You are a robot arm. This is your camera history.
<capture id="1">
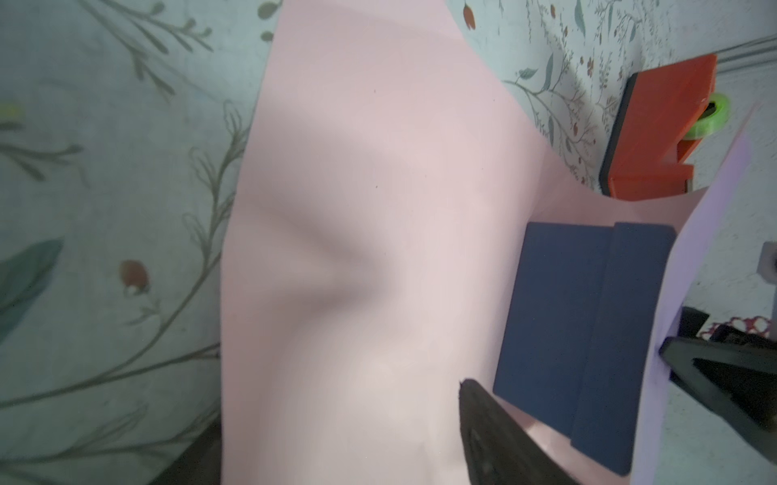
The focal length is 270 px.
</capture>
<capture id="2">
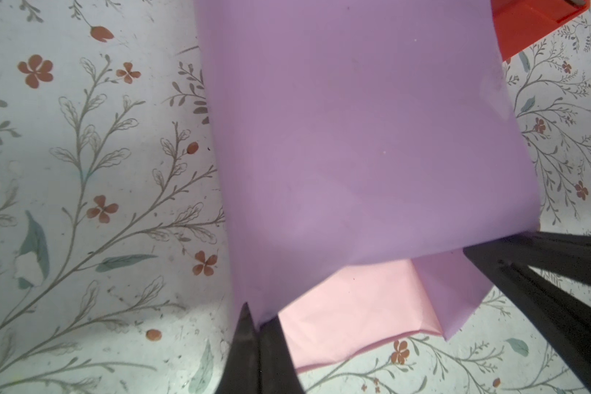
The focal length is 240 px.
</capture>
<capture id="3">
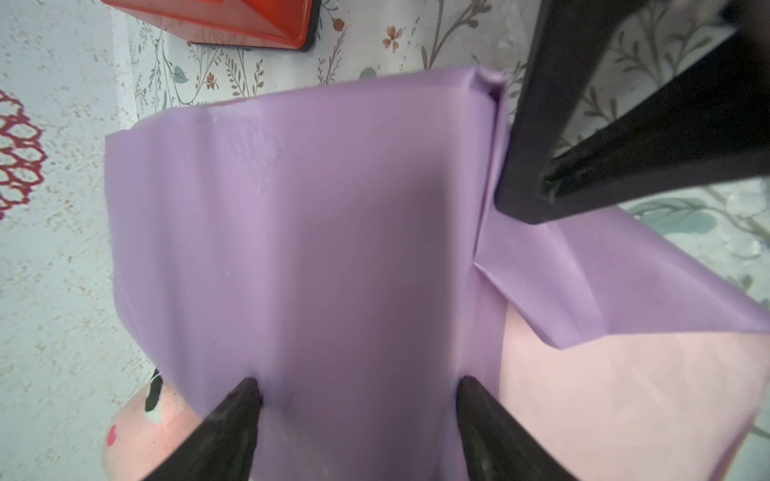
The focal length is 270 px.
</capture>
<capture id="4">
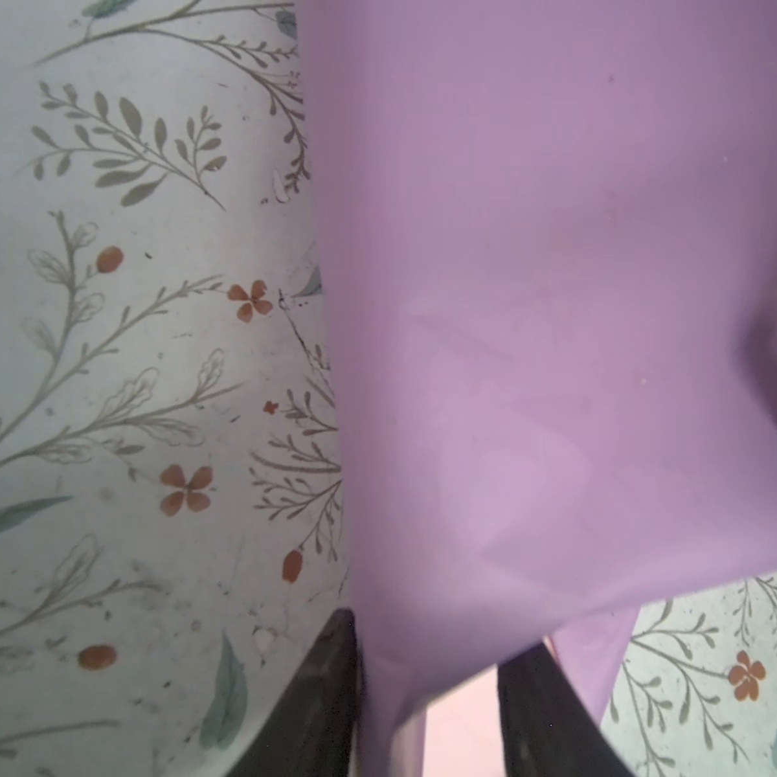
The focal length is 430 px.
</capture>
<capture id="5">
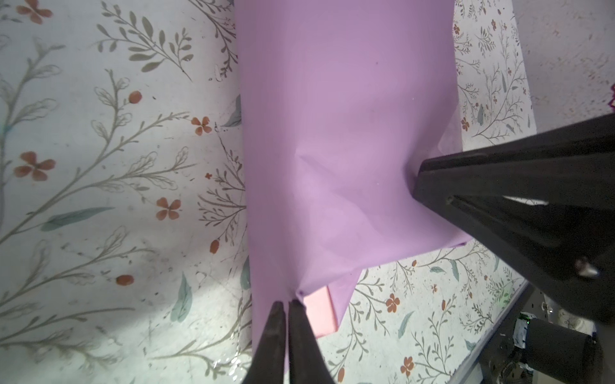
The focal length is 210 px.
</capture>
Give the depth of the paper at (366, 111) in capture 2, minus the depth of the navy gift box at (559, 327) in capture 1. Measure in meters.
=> -0.080
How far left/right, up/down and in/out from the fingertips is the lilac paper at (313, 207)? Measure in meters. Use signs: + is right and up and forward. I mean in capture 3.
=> -0.013, 0.062, 0.008
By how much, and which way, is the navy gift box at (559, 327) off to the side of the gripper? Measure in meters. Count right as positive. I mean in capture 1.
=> 0.126
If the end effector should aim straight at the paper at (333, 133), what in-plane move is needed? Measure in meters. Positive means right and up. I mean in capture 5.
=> 0.020, 0.066
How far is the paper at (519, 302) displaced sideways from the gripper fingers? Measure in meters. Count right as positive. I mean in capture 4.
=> 0.015
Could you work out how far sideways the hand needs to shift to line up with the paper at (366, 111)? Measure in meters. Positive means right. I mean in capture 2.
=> 0.042
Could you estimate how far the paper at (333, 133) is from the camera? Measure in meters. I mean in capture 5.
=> 0.095
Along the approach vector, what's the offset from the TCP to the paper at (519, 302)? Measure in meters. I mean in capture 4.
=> 0.010
